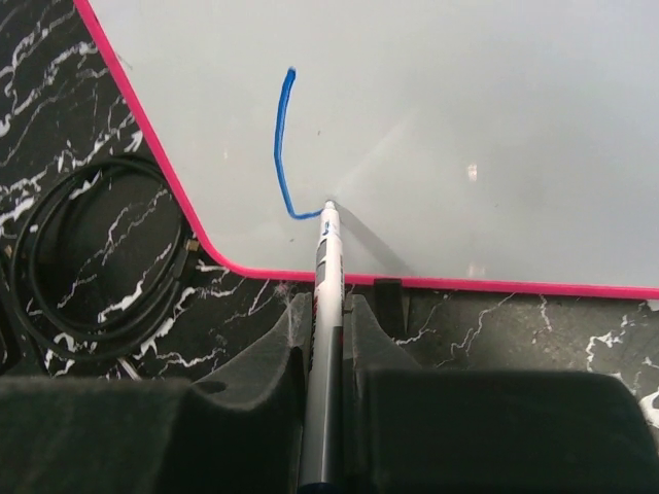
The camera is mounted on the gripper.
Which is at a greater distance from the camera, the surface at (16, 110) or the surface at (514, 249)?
the surface at (16, 110)
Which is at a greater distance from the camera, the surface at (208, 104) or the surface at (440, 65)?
the surface at (208, 104)
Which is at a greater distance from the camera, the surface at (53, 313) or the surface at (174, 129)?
the surface at (53, 313)
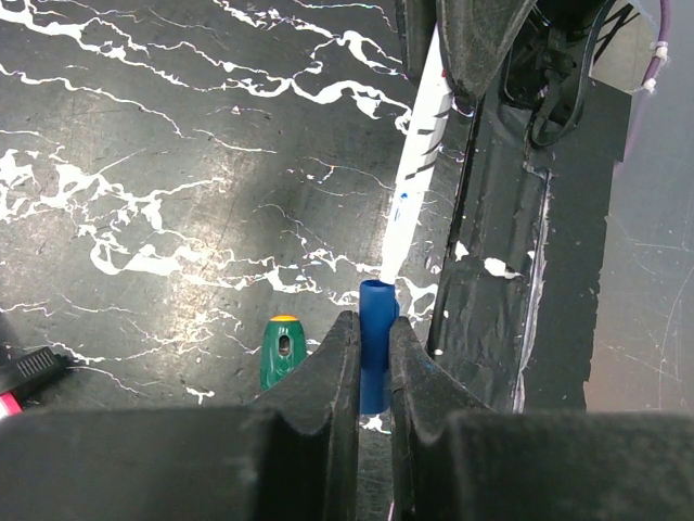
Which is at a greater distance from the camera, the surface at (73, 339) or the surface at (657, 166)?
the surface at (657, 166)
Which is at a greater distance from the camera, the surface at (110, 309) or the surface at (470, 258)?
the surface at (470, 258)
